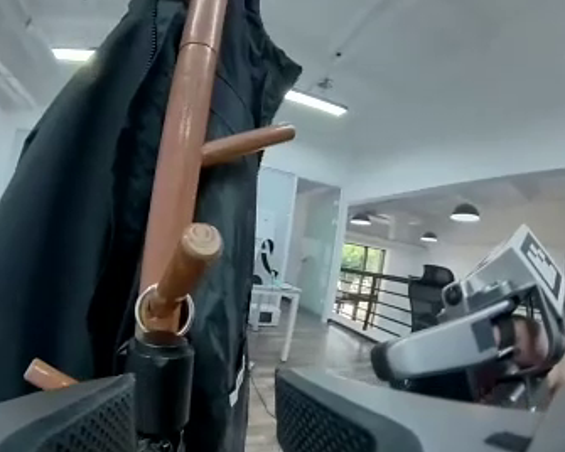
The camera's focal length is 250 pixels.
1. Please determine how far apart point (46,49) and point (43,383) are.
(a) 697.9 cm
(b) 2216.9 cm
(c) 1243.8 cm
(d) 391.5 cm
d
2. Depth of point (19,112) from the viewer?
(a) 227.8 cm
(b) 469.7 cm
a
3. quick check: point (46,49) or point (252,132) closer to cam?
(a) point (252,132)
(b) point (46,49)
a
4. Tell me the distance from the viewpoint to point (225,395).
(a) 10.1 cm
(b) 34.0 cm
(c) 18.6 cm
c
